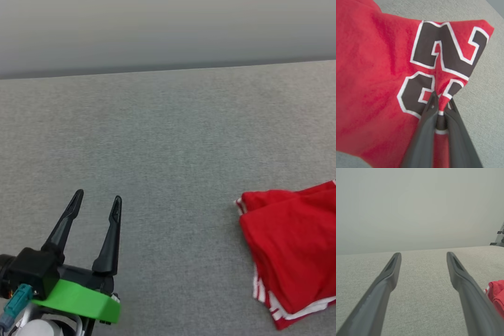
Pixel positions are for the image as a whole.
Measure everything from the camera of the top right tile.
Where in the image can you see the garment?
(346,70)

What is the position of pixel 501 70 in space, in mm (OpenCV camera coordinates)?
(187, -32, 241)

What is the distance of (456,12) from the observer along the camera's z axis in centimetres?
21.7

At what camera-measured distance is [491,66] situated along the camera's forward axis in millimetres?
230

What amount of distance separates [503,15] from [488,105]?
0.404 meters

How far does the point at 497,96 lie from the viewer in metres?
0.225

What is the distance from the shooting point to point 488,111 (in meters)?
0.212

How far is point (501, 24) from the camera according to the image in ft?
0.893

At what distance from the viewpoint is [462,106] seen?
0.193 meters

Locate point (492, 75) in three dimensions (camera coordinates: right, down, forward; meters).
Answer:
(0.156, -0.018, 0.227)

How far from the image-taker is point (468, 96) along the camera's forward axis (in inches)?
7.85

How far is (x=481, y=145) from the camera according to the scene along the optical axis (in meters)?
0.196

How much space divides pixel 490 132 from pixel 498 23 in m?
0.268

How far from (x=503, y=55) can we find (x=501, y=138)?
7.47 inches

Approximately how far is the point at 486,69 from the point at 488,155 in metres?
0.166
